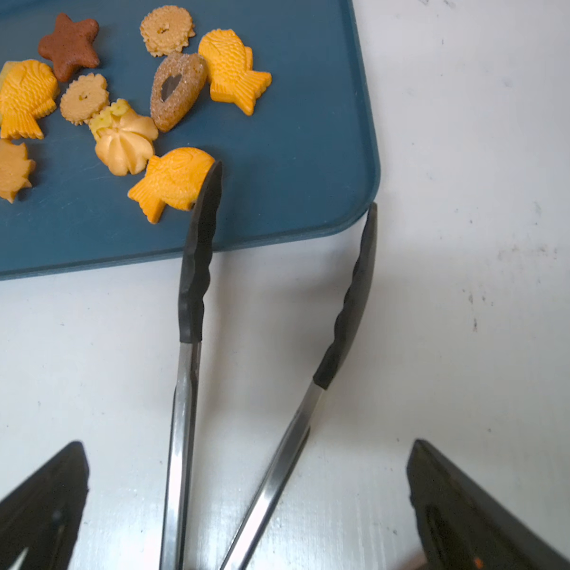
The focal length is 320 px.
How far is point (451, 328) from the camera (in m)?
0.171
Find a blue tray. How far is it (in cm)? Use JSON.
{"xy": [298, 208], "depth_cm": 20.2}
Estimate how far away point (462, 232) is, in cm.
18.2
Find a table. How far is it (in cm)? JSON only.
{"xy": [519, 296], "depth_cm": 16.8}
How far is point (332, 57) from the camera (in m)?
0.227
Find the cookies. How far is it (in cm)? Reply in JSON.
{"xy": [125, 147], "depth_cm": 22.5}
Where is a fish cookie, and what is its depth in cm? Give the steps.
Pixel: (168, 182)
Edge pixels: (147, 219), (194, 147)
Span in pixels = √((194 − 147)² + (219 − 147)²) = 86 px
True span ≈ 5.5 cm
Depth = focal length × true span / span in pixels = 320 × 5.5 / 86 = 20.5 cm
